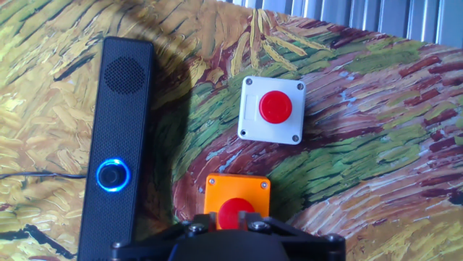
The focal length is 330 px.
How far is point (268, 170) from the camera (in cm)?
42.2
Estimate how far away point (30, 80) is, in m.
0.428
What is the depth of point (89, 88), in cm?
42.7
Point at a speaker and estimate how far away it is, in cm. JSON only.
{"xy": [123, 95], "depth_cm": 37.4}
